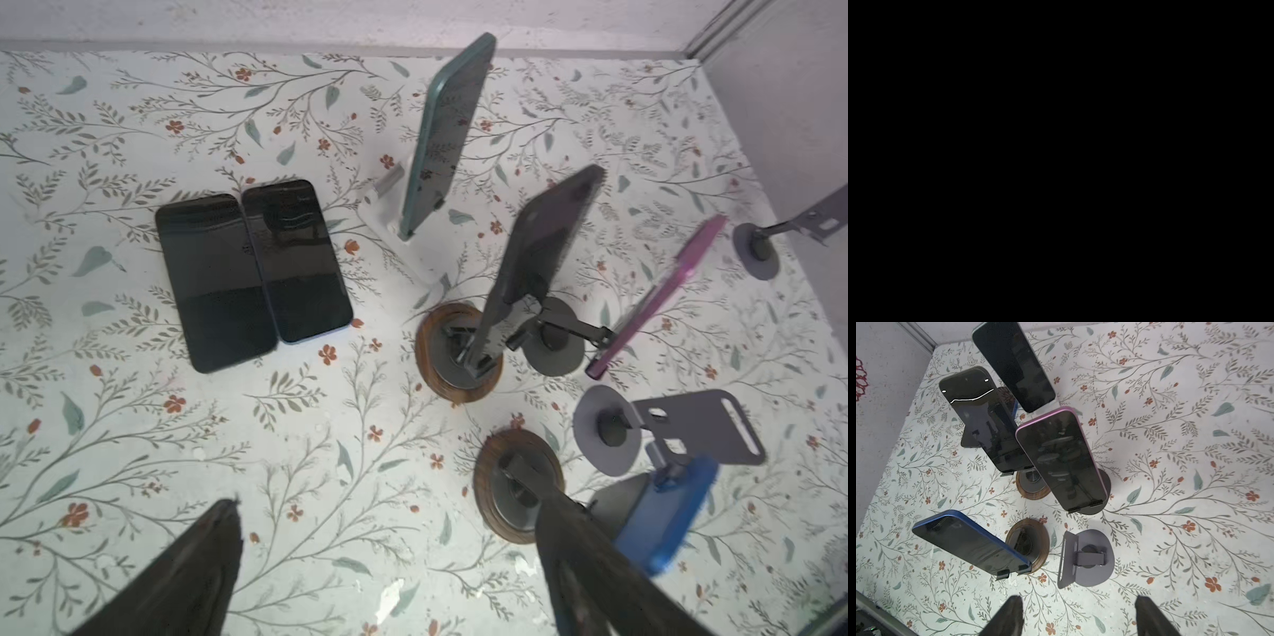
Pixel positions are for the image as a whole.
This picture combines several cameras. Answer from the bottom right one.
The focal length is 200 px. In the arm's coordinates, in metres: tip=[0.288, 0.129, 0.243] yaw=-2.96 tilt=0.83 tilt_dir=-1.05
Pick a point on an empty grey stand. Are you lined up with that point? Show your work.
Empty grey stand: at (1086, 558)
Where the gripper would land if lowered straight down: (1128, 574)
Offset right in the image ~ -0.050 m
Offset up in the image ~ 0.022 m
Image right, in the arm's axes = (cos(yaw), sin(yaw)) = (cos(-2.96), sin(-2.96)) = (-0.984, -0.181)
Image up, in the arm's axes = (-sin(yaw), cos(yaw)) = (0.181, -0.984)
Move = offset right * image right + offset up * image up = -0.050 * (-0.984, -0.181) + 0.022 * (0.181, -0.984) = (0.053, -0.013) m
Target = tip + move = (0.288, 0.129) + (0.053, -0.013) = (0.341, 0.116) m
Distance to move = sqrt(0.053**2 + (-0.013)**2) = 0.055 m
Lined up (within 0.02 m)? 0.055 >= 0.02, so no
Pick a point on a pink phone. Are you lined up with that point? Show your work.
Pink phone: at (1062, 460)
Where the gripper would land if lowered straight down: (1128, 574)
Offset right in the image ~ -0.056 m
Offset up in the image ~ 0.127 m
Image right, in the arm's axes = (cos(yaw), sin(yaw)) = (cos(-2.96), sin(-2.96)) = (-0.984, -0.181)
Image up, in the arm's axes = (-sin(yaw), cos(yaw)) = (0.181, -0.984)
Move = offset right * image right + offset up * image up = -0.056 * (-0.984, -0.181) + 0.127 * (0.181, -0.984) = (0.078, -0.115) m
Target = tip + move = (0.288, 0.129) + (0.078, -0.115) = (0.366, 0.014) m
Distance to move = sqrt(0.078**2 + (-0.115)**2) = 0.139 m
Lined up (within 0.02 m)? 0.139 >= 0.02, so no
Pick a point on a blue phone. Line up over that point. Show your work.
Blue phone: at (969, 542)
Where the gripper would land if lowered straight down: (1128, 574)
Offset right in the image ~ -0.177 m
Offset up in the image ~ 0.041 m
Image right, in the arm's axes = (cos(yaw), sin(yaw)) = (cos(-2.96), sin(-2.96)) = (-0.984, -0.181)
Image up, in the arm's axes = (-sin(yaw), cos(yaw)) = (0.181, -0.984)
Move = offset right * image right + offset up * image up = -0.177 * (-0.984, -0.181) + 0.041 * (0.181, -0.984) = (0.182, -0.008) m
Target = tip + move = (0.288, 0.129) + (0.182, -0.008) = (0.470, 0.121) m
Distance to move = sqrt(0.182**2 + (-0.008)**2) = 0.182 m
Lined up before the move (within 0.02 m)? 0.182 >= 0.02, so no
